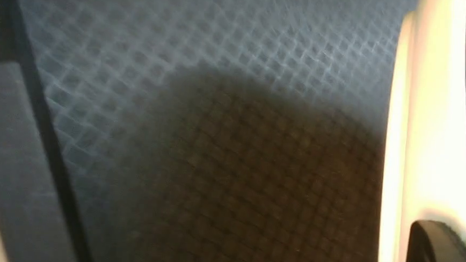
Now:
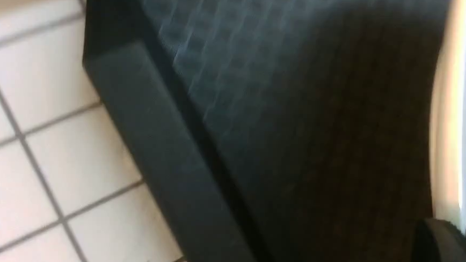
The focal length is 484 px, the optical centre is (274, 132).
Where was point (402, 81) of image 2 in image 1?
[256, 154]
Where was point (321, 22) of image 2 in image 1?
[195, 87]
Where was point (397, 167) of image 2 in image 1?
[239, 230]
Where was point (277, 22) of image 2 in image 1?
[155, 78]
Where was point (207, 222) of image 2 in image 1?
[45, 253]
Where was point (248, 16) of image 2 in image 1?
[129, 66]
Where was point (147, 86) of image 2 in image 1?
[14, 107]
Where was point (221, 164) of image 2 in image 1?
[72, 199]
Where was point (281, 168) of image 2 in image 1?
[131, 213]
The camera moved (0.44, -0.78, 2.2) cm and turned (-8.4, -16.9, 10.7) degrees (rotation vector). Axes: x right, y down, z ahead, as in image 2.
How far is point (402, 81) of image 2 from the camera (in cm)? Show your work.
In image 1: (256, 154)
Lens distortion: small
Corrected for the turn = (256, 154) rotated by (8.4, 16.9, -10.7) degrees = (399, 72)
Disparity in y = 72 − 81 = -9 px, too small to triangulate
Estimated depth ≈ 25.8 cm
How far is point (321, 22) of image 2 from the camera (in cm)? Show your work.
In image 1: (195, 87)
Lens distortion: small
Corrected for the turn = (195, 87) rotated by (8.4, 16.9, -10.7) degrees = (324, 17)
Disparity in y = 17 − 22 = -5 px, too small to triangulate
Estimated depth ≈ 24.7 cm
